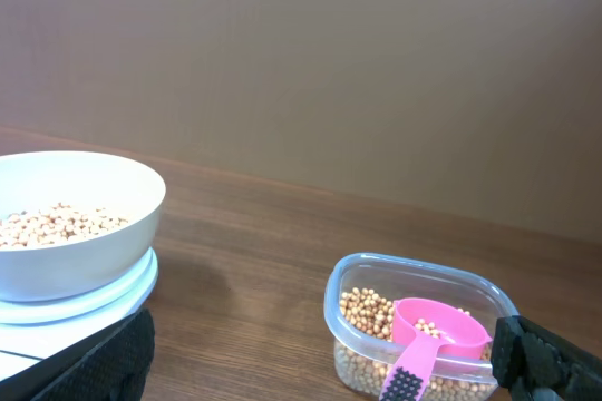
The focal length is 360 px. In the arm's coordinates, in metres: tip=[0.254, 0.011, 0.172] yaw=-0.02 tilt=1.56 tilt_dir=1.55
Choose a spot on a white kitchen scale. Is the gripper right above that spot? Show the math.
White kitchen scale: pixel (27, 329)
Where the gripper would land: below the picture
Error right in the picture: about -0.196 m
Error up in the picture: about 0.123 m
Picture right, in the arm's axes = (cos(yaw), sin(yaw)) = (cos(-0.02), sin(-0.02)) = (1.000, -0.020)
Picture up, in the arm's axes = (-sin(yaw), cos(yaw)) = (0.020, 1.000)
Move = error right * picture right + error up * picture up = -0.196 * (1.000, -0.020) + 0.123 * (0.020, 1.000) = (-0.194, 0.127) m
Goal = tip + move = (0.254, 0.011) + (-0.194, 0.127) = (0.060, 0.138) m
Distance to move = sqrt((-0.194)^2 + 0.127^2) = 0.232 m
Lined up (within 0.02 m)? 0.232 >= 0.02, so no
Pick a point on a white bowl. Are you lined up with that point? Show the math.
White bowl: pixel (27, 182)
Where the gripper would land: below the picture
Error right in the picture: about -0.272 m
Error up in the picture: about 0.239 m
Picture right, in the arm's axes = (cos(yaw), sin(yaw)) = (cos(-0.02), sin(-0.02)) = (1.000, -0.020)
Picture up, in the arm's axes = (-sin(yaw), cos(yaw)) = (0.020, 1.000)
Move = error right * picture right + error up * picture up = -0.272 * (1.000, -0.020) + 0.239 * (0.020, 1.000) = (-0.267, 0.244) m
Goal = tip + move = (0.254, 0.011) + (-0.267, 0.244) = (-0.013, 0.255) m
Distance to move = sqrt((-0.267)^2 + 0.244^2) = 0.362 m
Lined up (within 0.02 m)? 0.362 >= 0.02, so no
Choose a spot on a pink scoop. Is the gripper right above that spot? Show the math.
Pink scoop: pixel (453, 344)
Where the gripper would land: below the picture
Error right in the picture: about 0.108 m
Error up in the picture: about 0.114 m
Picture right, in the arm's axes = (cos(yaw), sin(yaw)) = (cos(-0.02), sin(-0.02)) = (1.000, -0.020)
Picture up, in the arm's axes = (-sin(yaw), cos(yaw)) = (0.020, 1.000)
Move = error right * picture right + error up * picture up = 0.108 * (1.000, -0.020) + 0.114 * (0.020, 1.000) = (0.110, 0.112) m
Goal = tip + move = (0.254, 0.011) + (0.110, 0.112) = (0.364, 0.123) m
Distance to move = sqrt(0.110^2 + 0.112^2) = 0.157 m
Lined up (within 0.02 m)? 0.157 >= 0.02, so no
